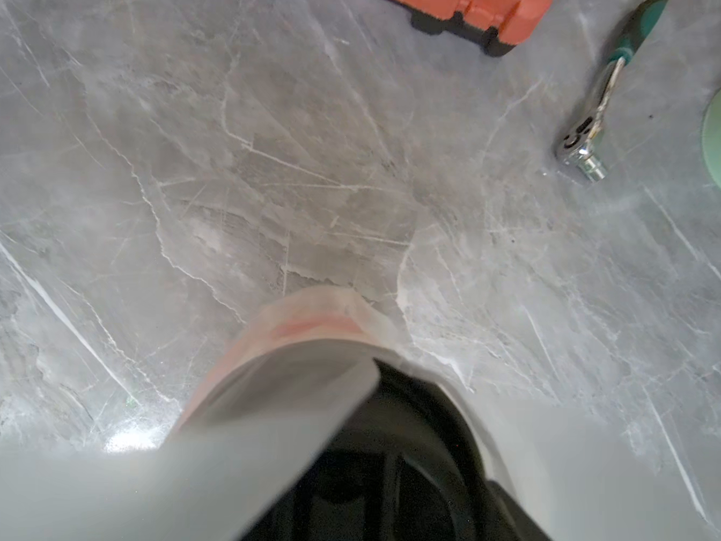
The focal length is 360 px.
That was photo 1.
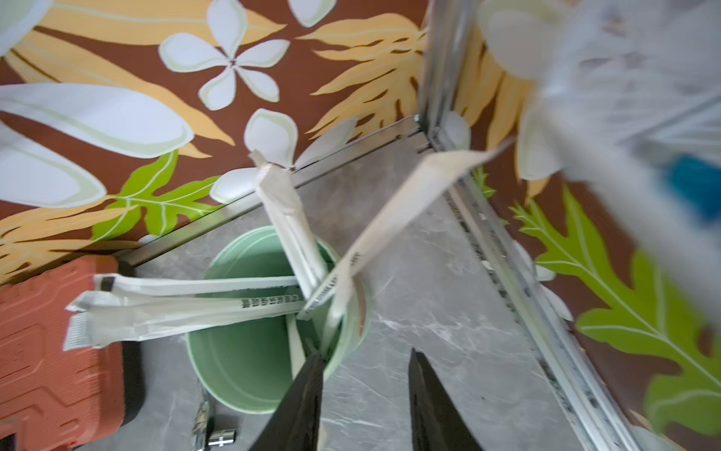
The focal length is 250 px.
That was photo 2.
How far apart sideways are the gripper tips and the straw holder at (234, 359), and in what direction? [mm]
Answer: left 90 mm
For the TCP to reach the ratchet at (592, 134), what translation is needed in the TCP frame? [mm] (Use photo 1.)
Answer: right 209 mm, up 70 mm, forward 249 mm
